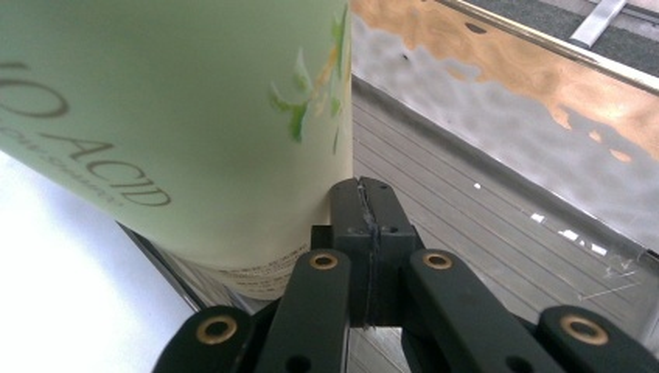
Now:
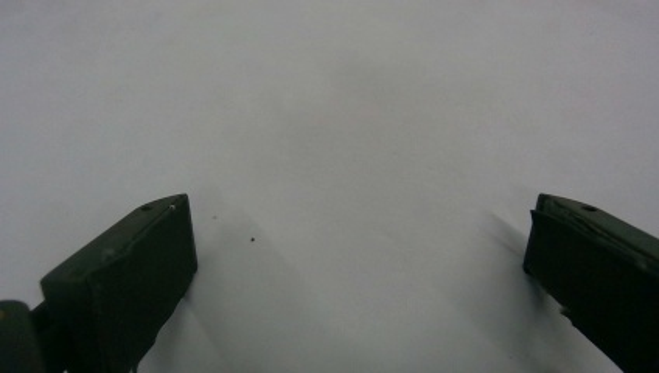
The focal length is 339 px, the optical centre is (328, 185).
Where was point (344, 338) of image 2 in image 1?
out of view
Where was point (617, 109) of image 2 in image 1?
out of view
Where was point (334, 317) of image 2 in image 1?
out of view
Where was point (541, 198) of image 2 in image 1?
on the gripper
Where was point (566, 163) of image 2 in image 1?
out of view
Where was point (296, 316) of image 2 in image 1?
out of view
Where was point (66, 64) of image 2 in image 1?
out of view
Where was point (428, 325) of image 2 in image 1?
out of view
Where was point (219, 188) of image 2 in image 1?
out of view
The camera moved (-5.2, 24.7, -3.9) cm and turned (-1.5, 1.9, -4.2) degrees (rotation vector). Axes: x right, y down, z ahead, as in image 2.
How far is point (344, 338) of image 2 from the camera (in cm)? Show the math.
Match in image 1: out of view, so can't triangulate
Depth ≈ 8.8 cm
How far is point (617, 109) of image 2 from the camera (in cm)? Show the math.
Match in image 1: out of view, so can't triangulate
Depth ≈ 12.0 cm
